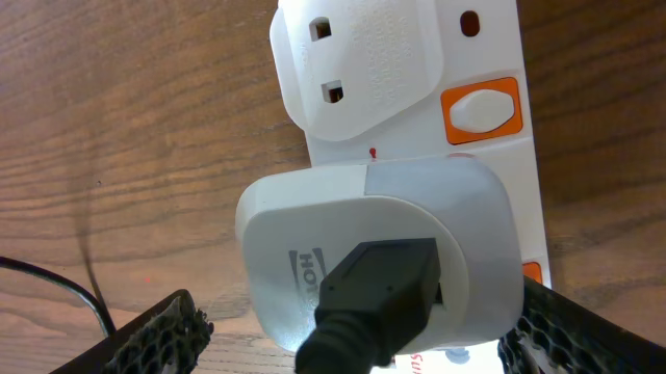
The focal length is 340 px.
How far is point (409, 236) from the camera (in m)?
0.069
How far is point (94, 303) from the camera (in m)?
0.194
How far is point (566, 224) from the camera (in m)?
0.113
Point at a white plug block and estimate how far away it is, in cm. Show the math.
Location: (359, 57)
Edge pixels: (278, 70), (442, 70)
Span in pixels = 442 - 278 = 164 px
Real span ~ 4.8 cm
Distance from the camera = focal length * real span / span in pixels = 340 * 4.8 / 164 = 10.0 cm
